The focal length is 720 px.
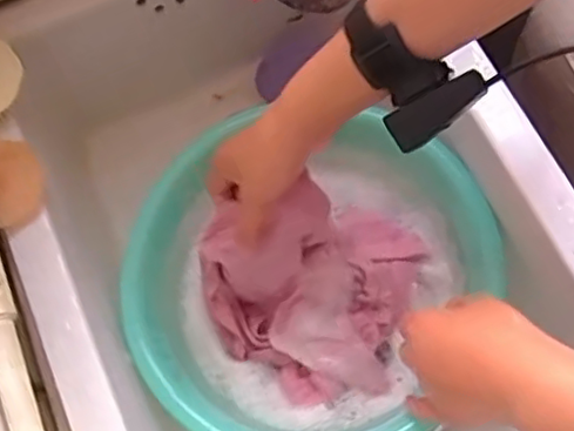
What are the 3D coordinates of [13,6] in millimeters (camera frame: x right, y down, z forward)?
(-235, -180, 639)

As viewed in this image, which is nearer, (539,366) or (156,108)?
(539,366)

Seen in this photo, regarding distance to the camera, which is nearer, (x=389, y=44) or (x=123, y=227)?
(x=389, y=44)

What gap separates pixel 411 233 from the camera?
0.675 metres

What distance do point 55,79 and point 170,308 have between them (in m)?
0.242

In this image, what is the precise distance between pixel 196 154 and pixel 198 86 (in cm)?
17.1

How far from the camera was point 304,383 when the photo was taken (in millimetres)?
639

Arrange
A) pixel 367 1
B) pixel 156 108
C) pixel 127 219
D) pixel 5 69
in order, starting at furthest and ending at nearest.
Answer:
pixel 127 219, pixel 156 108, pixel 5 69, pixel 367 1

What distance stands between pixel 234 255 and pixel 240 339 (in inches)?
3.56

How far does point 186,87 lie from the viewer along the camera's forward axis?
2.570 feet

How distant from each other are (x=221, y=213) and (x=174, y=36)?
0.657ft

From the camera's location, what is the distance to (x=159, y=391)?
0.585 m

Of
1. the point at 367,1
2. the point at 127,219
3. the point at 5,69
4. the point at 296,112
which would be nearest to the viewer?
the point at 367,1

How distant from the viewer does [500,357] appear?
43.6 cm

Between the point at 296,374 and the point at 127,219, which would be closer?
the point at 296,374

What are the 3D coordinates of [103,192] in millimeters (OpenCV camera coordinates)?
(-211, -27, 848)

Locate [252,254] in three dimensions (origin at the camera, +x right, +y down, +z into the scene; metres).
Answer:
(-0.028, 0.032, 0.607)

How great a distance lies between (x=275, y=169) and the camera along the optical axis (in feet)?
1.717

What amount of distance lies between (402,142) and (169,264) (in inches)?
10.16

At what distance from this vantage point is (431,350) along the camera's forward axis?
0.462m

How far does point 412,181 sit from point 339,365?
0.185 metres

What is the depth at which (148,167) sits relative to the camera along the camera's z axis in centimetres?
84.9

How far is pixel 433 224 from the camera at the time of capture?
0.663m
